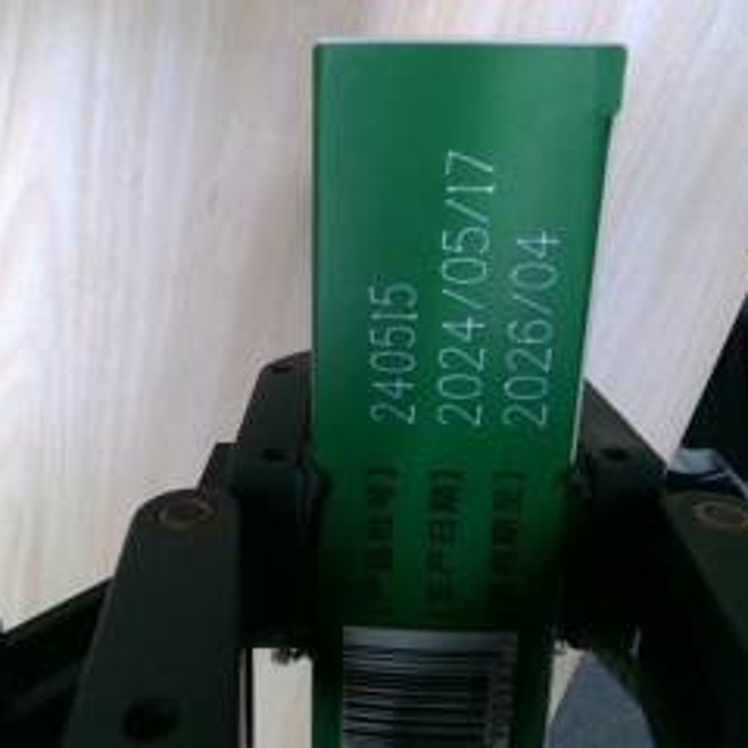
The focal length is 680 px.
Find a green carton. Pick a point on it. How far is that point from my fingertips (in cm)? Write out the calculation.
Where the fingertips would meet: pixel (412, 419), depth ≈ 11.4 cm
Green carton: pixel (450, 313), depth ≈ 7.3 cm
Forward = object depth − fingertip depth = 7.3 − 11.4 = -4.1 cm
Right of the fingertips ≈ 0.1 cm
Down from the fingertips ≈ -1.4 cm
Total distance = √(forward² + right² + down²) = √((-4.1)² + 0.1² + (-1.4)²) = 4.3 cm
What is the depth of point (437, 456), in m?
0.077
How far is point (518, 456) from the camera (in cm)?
7.7
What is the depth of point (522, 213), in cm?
6.9
